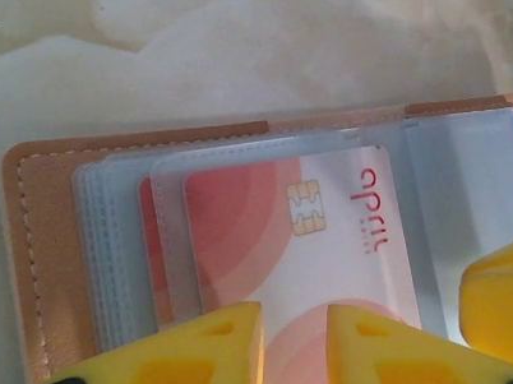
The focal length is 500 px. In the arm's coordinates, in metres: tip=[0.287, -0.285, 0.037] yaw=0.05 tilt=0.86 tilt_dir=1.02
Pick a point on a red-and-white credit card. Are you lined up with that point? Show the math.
Red-and-white credit card: pixel (300, 220)
Spot straight below the gripper: (268, 323)
Error right in the picture: about 0.007 m
Error up in the picture: about 0.022 m
Picture right, in the arm's axes = (cos(yaw), sin(yaw)) = (cos(0.05), sin(0.05)) = (0.999, 0.050)
Picture up, in the arm's axes = (-sin(yaw), cos(yaw)) = (-0.050, 0.999)
Move = error right * picture right + error up * picture up = 0.007 * (0.999, 0.050) + 0.022 * (-0.050, 0.999) = (0.006, 0.022) m
Target = tip + move = (0.287, -0.285) + (0.006, 0.022) = (0.293, -0.263) m
Distance to move = sqrt(0.006^2 + 0.022^2) = 0.023 m
Lined up (within 0.02 m)? 0.023 >= 0.02, so no
